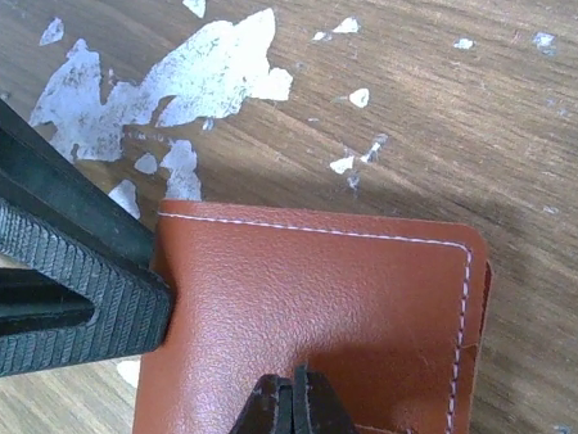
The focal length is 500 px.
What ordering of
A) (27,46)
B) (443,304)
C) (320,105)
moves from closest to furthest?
(443,304), (320,105), (27,46)

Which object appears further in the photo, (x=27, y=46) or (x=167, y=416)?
(x=27, y=46)

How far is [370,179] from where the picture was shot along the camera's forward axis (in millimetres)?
113

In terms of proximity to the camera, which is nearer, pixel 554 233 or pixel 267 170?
pixel 554 233

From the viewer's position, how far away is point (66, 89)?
0.524 feet

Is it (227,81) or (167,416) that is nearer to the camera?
(167,416)

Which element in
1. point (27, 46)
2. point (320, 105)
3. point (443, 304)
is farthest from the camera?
point (27, 46)

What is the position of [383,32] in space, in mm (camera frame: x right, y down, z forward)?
(22, -42, 116)

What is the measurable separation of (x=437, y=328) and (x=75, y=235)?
0.07 meters

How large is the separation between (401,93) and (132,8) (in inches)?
3.48

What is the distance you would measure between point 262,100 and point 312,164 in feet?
0.07

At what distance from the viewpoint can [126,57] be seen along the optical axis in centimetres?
15.0

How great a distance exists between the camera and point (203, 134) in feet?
0.44

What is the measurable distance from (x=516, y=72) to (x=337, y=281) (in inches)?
2.21

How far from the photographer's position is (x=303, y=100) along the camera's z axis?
123mm

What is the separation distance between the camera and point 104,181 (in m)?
0.15

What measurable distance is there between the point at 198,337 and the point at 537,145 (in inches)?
3.09

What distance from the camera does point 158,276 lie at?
11.0cm

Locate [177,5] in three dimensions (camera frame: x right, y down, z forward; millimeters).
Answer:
(-31, -60, 143)

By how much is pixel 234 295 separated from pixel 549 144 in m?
0.07

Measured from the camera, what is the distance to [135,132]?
14.5 cm

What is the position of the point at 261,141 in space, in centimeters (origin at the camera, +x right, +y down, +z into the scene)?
(-0.7, -1.9, 12.6)

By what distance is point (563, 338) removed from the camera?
0.09 metres
